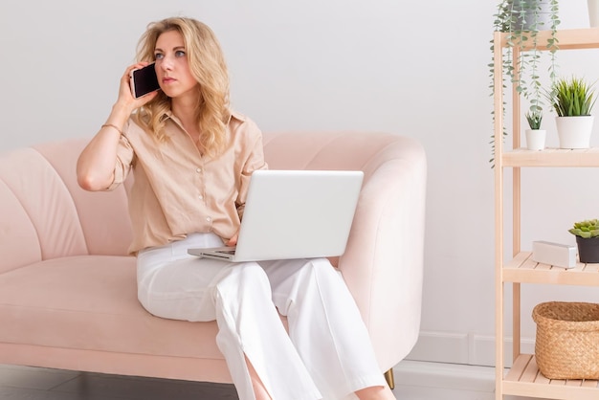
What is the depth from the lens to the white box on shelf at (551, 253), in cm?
238.9
